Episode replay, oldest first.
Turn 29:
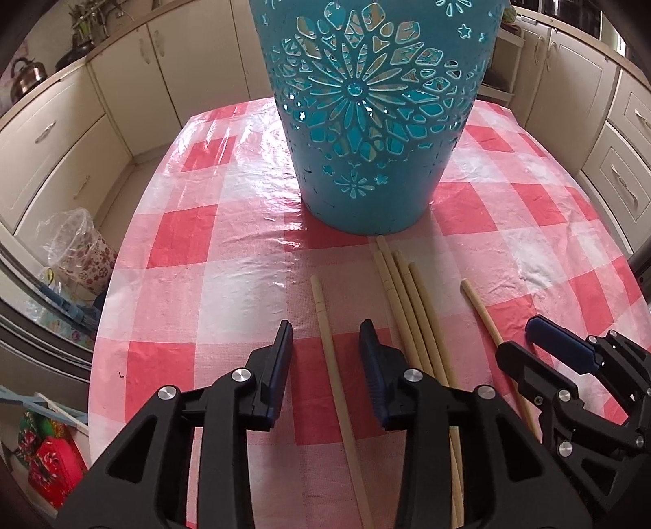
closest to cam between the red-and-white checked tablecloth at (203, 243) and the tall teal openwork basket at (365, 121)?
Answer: tall teal openwork basket
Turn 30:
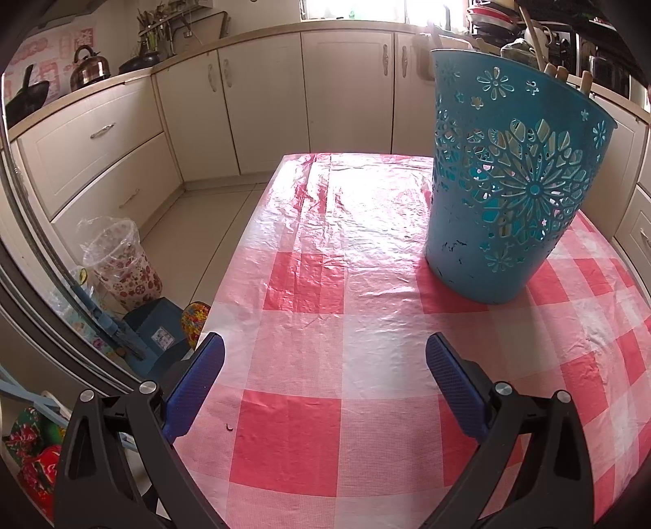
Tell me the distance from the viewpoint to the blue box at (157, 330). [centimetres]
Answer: 63
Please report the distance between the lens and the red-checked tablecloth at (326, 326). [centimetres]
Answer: 16
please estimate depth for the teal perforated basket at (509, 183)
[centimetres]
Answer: 10
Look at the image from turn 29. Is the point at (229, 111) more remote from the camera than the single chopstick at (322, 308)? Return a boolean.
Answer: True
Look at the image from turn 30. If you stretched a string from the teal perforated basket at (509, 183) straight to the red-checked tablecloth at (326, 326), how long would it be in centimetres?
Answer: 14
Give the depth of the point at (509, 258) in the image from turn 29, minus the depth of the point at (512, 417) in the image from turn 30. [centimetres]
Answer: 10
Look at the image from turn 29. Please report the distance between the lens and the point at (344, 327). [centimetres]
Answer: 13
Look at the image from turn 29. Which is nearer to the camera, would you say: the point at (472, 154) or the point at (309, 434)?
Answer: point at (309, 434)
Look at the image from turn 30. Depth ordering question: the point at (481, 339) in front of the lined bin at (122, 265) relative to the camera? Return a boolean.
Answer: True
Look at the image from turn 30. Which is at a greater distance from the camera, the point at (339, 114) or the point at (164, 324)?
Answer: point at (339, 114)
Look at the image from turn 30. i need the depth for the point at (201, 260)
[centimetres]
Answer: 86
